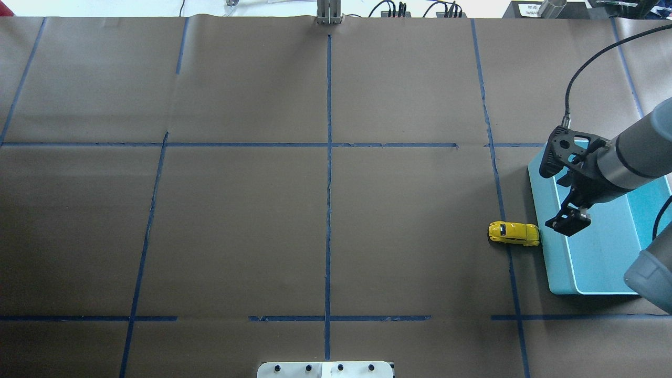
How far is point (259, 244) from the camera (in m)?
0.812
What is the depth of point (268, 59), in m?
0.985
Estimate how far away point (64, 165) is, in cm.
86.8
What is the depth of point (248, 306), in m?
0.763
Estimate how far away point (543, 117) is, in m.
0.931
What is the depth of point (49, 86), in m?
0.945
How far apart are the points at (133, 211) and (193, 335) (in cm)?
31.3
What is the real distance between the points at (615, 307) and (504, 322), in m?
0.240
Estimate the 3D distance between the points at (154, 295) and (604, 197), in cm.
83.8
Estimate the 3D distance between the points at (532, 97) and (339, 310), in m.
0.721
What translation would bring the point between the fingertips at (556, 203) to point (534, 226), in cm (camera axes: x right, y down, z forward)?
2.1, 5.3, 11.6
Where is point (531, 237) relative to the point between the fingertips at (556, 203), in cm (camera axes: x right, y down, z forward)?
0.8, 7.6, 10.5
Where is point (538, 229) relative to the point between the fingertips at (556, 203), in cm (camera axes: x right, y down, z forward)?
3.1, 6.1, 11.8
